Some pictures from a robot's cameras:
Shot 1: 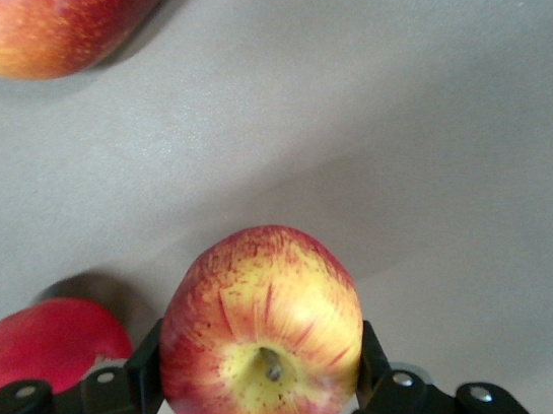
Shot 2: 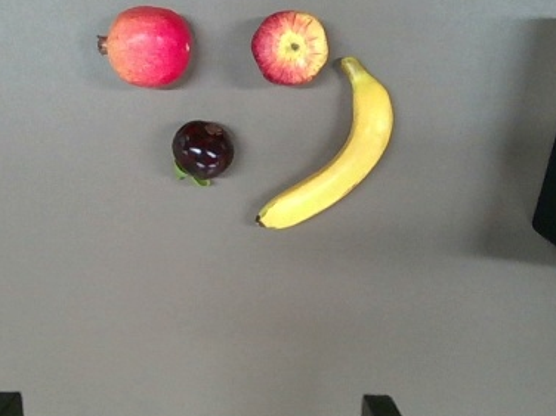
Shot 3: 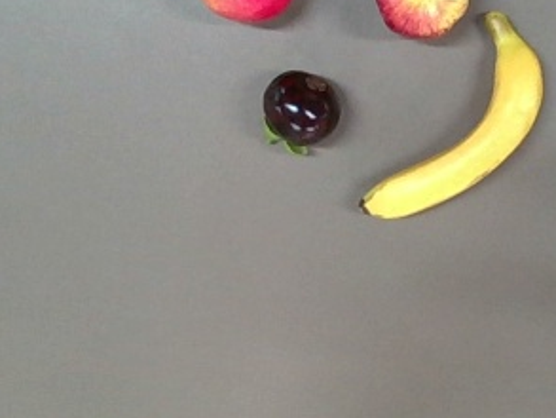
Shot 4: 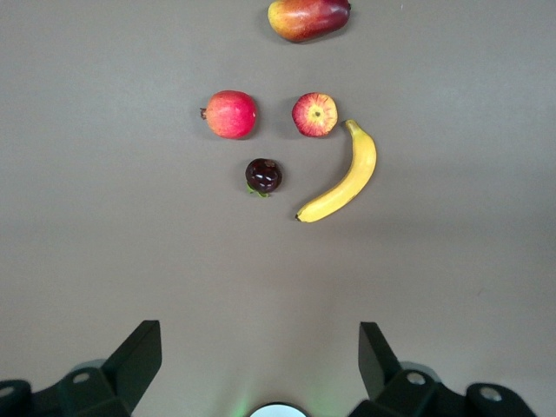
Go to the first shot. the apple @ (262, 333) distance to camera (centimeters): 11.7
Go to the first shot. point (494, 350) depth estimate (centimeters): 23.2
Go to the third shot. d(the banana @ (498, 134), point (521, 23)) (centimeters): 9.5
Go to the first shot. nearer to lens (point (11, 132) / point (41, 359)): point (41, 359)
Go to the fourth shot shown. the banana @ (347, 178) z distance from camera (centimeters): 56.6
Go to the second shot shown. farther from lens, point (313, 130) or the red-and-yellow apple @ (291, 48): point (313, 130)
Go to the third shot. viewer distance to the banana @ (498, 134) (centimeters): 56.1
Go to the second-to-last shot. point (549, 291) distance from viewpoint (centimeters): 61.9
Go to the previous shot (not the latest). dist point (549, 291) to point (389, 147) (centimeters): 18.9
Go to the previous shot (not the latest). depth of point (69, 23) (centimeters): 63.8
